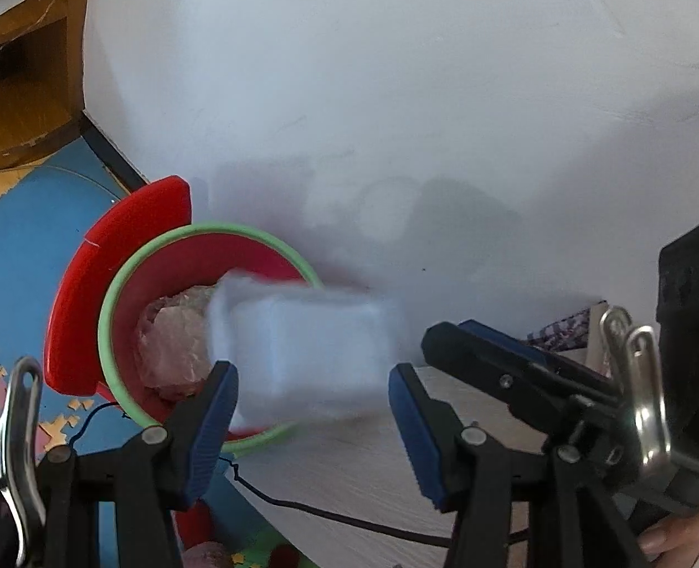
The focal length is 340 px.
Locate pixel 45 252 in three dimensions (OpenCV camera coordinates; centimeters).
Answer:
(-70.2, -7.5, 55.2)

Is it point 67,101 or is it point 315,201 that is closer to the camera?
point 315,201

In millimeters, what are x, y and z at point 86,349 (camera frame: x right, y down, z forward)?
(-270, 69, 271)

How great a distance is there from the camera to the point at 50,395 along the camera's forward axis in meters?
0.501

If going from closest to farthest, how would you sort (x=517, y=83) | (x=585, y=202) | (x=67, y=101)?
1. (x=517, y=83)
2. (x=585, y=202)
3. (x=67, y=101)

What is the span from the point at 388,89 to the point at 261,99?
16.0cm

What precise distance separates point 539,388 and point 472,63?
244 mm

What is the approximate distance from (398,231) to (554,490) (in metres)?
0.355

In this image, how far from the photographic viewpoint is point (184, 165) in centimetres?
51.5

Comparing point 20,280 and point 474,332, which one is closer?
point 474,332

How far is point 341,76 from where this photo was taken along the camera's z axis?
0.923ft

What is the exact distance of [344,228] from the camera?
1.449 feet

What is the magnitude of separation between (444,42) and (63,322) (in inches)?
16.51

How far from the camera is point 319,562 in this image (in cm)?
33.2

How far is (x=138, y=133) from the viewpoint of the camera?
51.0 cm

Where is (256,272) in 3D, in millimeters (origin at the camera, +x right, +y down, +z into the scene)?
(-119, -15, 423)

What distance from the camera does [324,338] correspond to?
16.3cm

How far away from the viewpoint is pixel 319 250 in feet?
1.651

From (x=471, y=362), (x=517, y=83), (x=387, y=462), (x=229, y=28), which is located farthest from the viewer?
(x=387, y=462)

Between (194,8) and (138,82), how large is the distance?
21.6 centimetres

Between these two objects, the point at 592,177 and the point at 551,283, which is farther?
the point at 551,283

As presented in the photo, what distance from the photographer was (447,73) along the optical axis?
0.234 meters

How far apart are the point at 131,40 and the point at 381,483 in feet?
2.444
